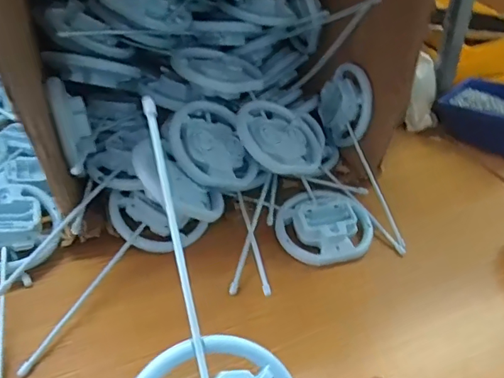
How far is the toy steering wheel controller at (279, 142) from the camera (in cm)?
53.9
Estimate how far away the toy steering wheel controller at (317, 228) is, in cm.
52.5
